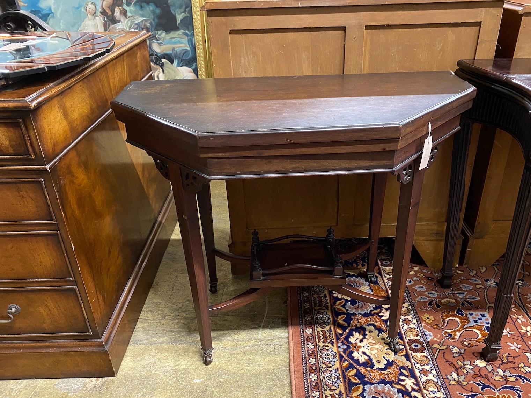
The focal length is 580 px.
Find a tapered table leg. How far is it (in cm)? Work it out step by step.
Location: (193, 256)
Opposite edges: (176, 164), (209, 363)
Span in pixels = sqrt((209 - 176)^2 + (363 - 164)^2) = 202 px
Actual span: about 52.5 cm
Depth = focal length * actual span / span in pixels = 580 * 52.5 / 202 = 150.7 cm
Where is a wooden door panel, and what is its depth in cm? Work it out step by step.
Location: (419, 46)
Opposite edges: (363, 52), (477, 40)
Span in pixels = sqrt((477 - 363)^2 + (52 - 40)^2) = 115 px
Actual span: about 34.3 cm
Depth = focal length * actual span / span in pixels = 580 * 34.3 / 115 = 173.0 cm
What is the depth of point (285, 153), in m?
1.284
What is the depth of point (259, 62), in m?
1.743
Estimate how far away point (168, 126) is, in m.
1.282
